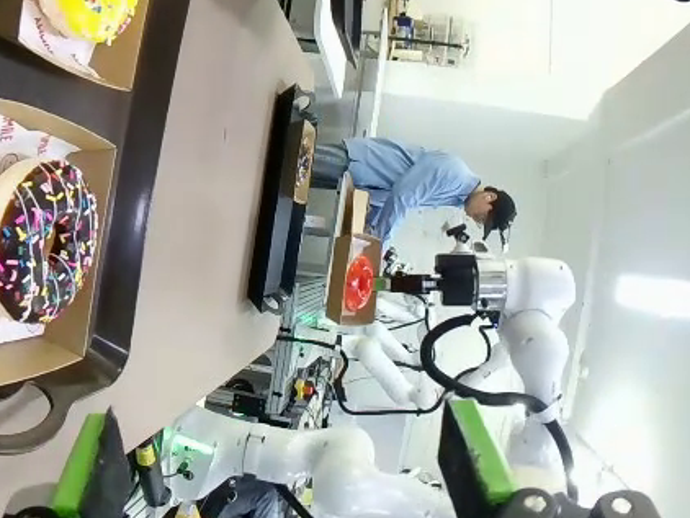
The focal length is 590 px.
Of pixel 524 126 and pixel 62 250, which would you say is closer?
pixel 62 250

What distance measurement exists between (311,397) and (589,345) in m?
1.79

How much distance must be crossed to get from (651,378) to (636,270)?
655mm

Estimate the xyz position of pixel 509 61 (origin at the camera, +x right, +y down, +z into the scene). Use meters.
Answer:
(1.280, -1.495, 4.257)

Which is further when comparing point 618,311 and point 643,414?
point 618,311

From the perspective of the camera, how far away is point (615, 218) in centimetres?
341.3

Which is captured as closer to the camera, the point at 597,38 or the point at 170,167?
the point at 170,167

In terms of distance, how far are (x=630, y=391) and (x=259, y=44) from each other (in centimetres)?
282.5

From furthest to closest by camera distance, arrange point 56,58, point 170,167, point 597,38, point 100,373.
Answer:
point 597,38 → point 170,167 → point 100,373 → point 56,58

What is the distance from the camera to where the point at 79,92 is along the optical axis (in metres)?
0.36

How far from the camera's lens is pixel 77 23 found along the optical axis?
11.46 inches

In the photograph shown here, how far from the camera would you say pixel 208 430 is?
1111 mm

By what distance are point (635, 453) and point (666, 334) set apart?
618mm

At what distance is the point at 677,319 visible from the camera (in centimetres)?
252.5

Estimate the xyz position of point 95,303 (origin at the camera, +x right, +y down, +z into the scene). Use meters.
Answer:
(-0.195, 0.037, 0.437)

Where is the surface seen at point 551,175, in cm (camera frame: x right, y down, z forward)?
(167.7, -65.3, 456.2)

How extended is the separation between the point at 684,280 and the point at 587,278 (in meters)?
1.17

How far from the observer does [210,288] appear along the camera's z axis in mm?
746

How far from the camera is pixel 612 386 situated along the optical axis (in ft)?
10.12

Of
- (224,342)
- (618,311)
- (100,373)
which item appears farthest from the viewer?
(618,311)

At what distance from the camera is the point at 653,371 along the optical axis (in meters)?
2.67

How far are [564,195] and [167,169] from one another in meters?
4.24

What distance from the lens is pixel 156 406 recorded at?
1.995 feet
